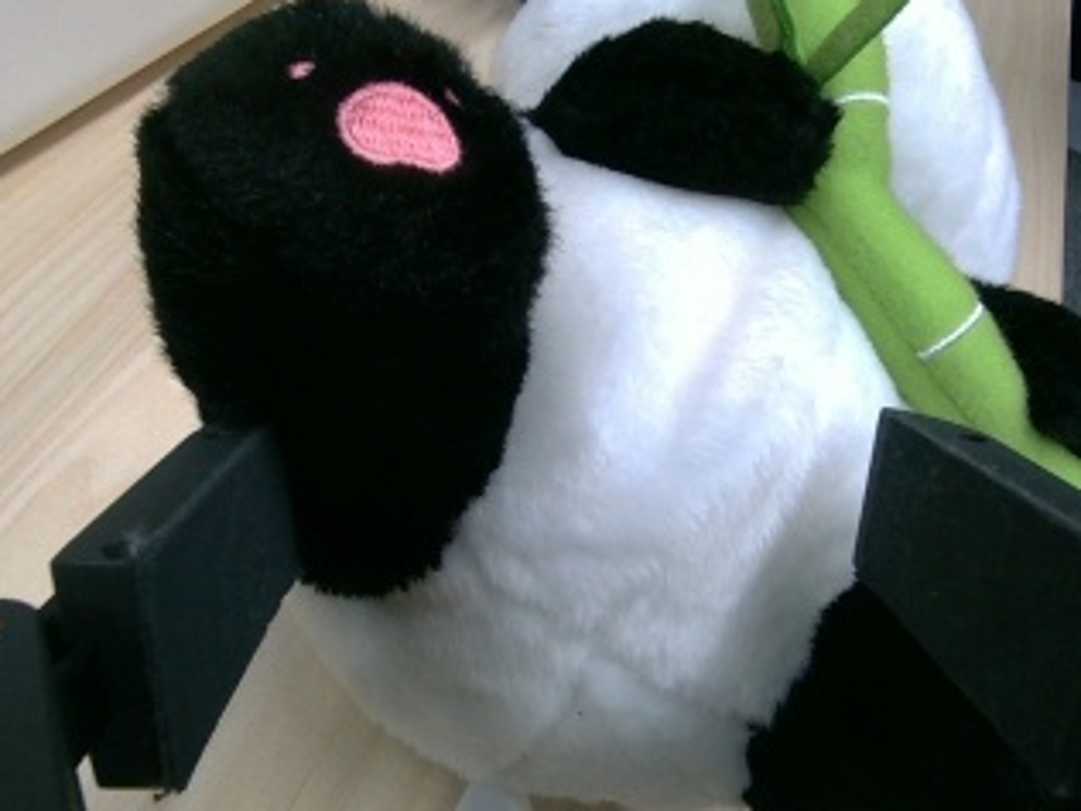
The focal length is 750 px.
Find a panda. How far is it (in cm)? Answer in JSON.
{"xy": [542, 343], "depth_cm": 10.8}
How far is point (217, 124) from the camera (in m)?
0.084
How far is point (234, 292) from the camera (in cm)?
8.8
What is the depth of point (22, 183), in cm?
24.8
